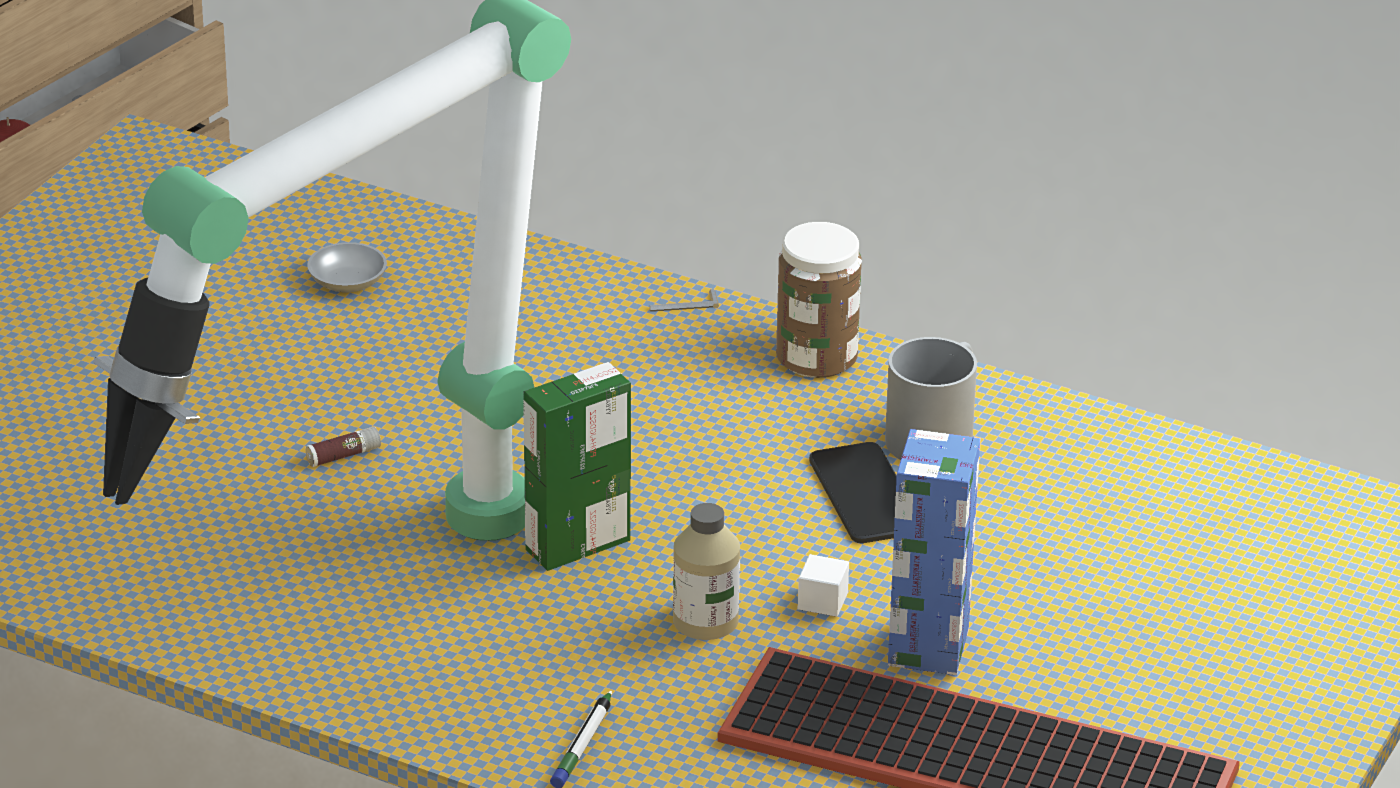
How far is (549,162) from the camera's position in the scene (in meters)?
5.763

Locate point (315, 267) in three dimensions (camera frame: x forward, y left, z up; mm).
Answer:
(4335, 389, 128)

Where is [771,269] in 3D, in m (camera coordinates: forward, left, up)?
(5.553, -0.093, 0.161)

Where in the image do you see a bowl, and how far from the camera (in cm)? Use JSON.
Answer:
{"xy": [347, 266], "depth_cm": 435.3}

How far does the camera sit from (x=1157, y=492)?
405.5 centimetres

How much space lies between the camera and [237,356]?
422.4 cm

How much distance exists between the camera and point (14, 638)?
12.694 feet

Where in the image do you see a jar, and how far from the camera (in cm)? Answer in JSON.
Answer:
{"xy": [818, 299], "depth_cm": 414.7}

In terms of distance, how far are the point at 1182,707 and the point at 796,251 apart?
638 millimetres

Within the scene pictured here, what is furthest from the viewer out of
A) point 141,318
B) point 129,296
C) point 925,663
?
point 129,296

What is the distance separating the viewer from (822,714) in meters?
3.747

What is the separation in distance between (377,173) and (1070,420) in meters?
1.799

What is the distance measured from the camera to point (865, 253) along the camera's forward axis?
5587 millimetres

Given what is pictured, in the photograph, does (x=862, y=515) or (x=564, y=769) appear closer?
(x=564, y=769)

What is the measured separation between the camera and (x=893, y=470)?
4067 mm

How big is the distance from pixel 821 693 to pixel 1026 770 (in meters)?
0.202

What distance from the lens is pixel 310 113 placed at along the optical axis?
5861 mm

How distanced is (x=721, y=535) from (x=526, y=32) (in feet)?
1.584

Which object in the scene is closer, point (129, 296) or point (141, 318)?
point (141, 318)
